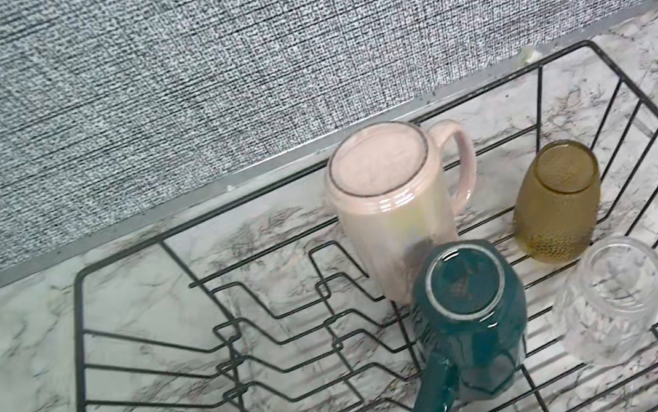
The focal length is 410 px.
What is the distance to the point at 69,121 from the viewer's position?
514 millimetres

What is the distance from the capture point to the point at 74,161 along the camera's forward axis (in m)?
0.54

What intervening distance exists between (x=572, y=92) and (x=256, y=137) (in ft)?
1.22

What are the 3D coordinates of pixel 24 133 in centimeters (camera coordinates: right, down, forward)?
(-28.7, -5.9, 51.7)

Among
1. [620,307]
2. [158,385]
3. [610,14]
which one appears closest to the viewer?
[620,307]

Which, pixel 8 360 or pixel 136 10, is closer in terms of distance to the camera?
pixel 136 10

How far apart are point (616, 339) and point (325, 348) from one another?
242 mm

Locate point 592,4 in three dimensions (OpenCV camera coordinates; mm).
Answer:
(332, -240, 495)

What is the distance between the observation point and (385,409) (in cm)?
32.3

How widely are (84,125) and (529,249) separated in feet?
1.52

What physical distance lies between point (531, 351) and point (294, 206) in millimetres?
286

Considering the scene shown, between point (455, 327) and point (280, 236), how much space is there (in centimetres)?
27.6

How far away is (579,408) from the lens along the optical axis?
0.26 metres

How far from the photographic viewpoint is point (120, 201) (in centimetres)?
56.7

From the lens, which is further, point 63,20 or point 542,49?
point 542,49

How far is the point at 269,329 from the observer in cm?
40.3

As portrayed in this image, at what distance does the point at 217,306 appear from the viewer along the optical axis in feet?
1.42

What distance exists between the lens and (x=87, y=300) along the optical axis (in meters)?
0.50

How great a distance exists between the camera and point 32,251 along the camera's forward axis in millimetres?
586

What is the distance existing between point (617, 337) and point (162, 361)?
40.1 centimetres

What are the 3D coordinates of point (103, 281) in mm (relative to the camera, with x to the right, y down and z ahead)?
(-228, 81, 506)

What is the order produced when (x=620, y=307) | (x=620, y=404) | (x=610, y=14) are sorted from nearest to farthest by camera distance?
1. (x=620, y=307)
2. (x=620, y=404)
3. (x=610, y=14)

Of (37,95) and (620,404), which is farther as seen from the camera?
(37,95)
